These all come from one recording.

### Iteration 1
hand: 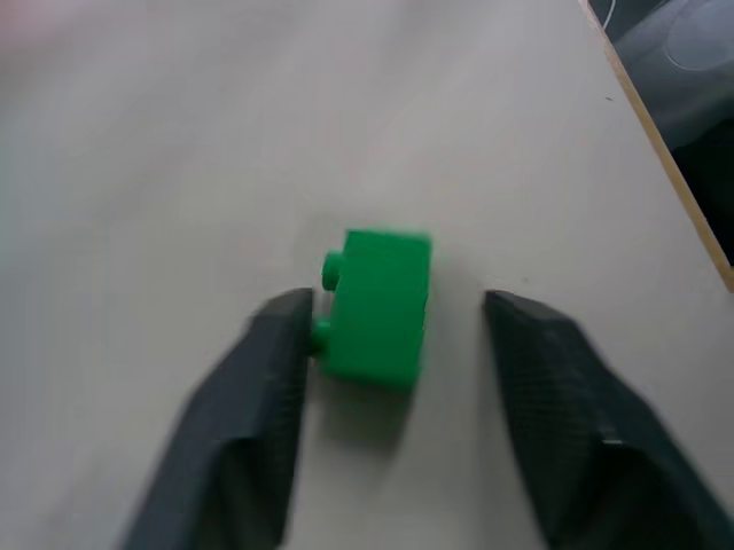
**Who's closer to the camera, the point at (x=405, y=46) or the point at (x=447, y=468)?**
the point at (x=447, y=468)

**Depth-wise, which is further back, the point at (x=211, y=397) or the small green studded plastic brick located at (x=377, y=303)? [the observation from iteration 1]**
the small green studded plastic brick located at (x=377, y=303)


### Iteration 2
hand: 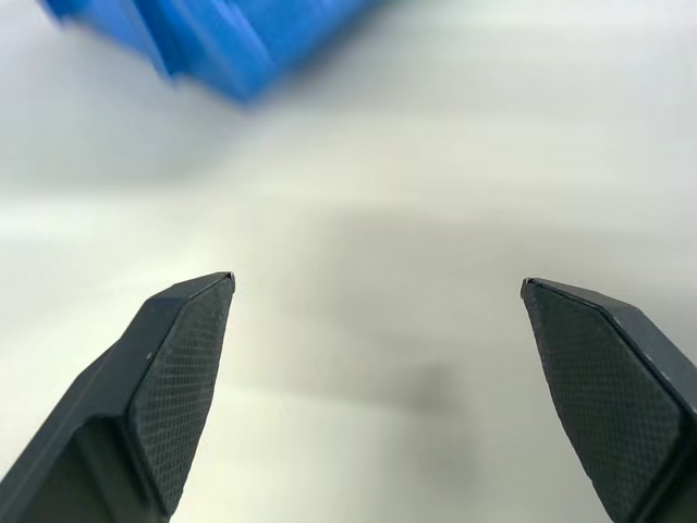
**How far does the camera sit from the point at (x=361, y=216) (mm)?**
about 148 mm

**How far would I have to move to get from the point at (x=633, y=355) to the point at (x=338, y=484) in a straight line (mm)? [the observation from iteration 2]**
about 69 mm

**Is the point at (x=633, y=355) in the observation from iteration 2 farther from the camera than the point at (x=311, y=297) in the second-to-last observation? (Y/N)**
N

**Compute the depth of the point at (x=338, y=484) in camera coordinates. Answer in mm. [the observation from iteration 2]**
about 99 mm

